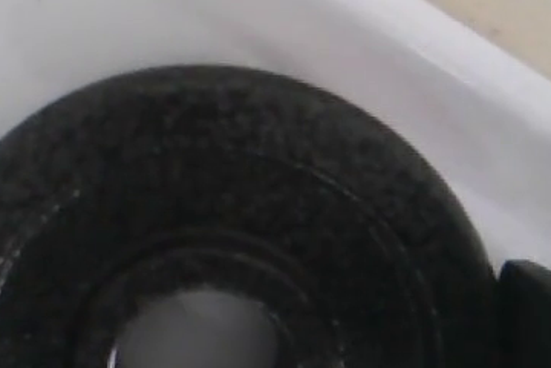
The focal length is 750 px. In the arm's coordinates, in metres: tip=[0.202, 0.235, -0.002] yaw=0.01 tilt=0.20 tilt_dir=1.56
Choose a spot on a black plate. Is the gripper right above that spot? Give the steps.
Black plate: pixel (65, 250)
Going straight down, the gripper lands at: (177, 335)
Offset right in the picture ≈ -0.017 m
Offset up in the picture ≈ 0.017 m
Picture right, in the arm's axes = (cos(yaw), sin(yaw)) = (cos(0.01), sin(0.01)) = (1.000, 0.010)
Picture up, in the arm's axes = (-sin(yaw), cos(yaw)) = (-0.010, 1.000)
Move = offset right × picture right + offset up × picture up = -0.017 × (1.000, 0.010) + 0.017 × (-0.010, 1.000) = (-0.017, 0.017) m
Target = tip + move = (0.202, 0.235) + (-0.017, 0.017) = (0.185, 0.252) m
Length of the move = √((-0.017)² + 0.017²) = 0.024 m
Lined up (within 0.02 m)? 0.024 ≥ 0.02, so no
